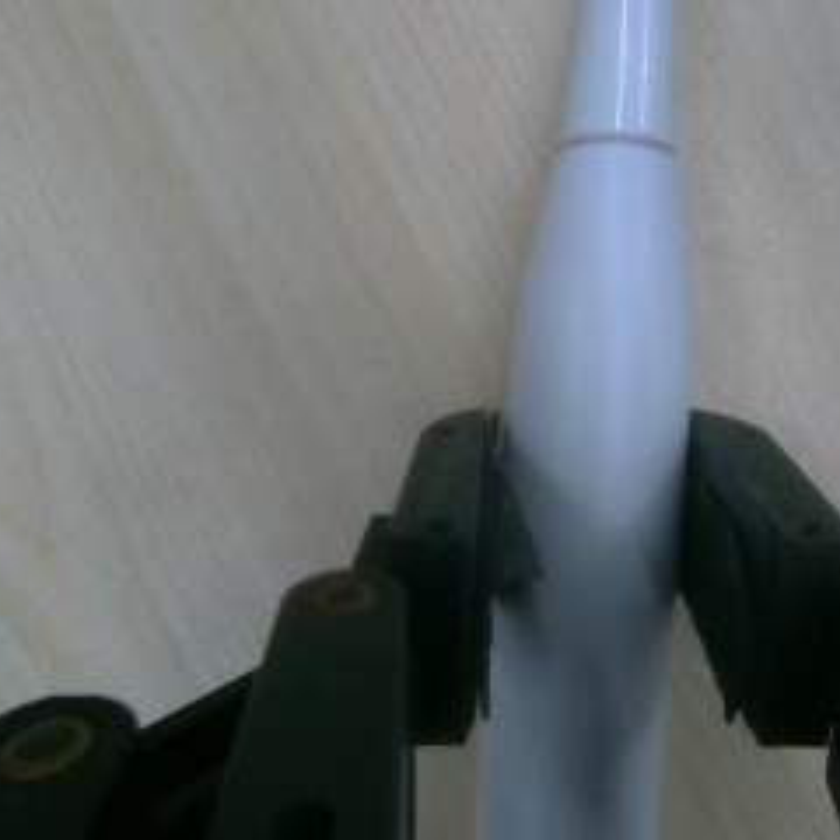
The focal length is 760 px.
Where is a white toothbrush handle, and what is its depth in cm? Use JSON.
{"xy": [593, 435], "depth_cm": 8.4}
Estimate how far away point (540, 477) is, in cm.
8.7
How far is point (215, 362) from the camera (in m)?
0.117
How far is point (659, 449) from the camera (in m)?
0.086
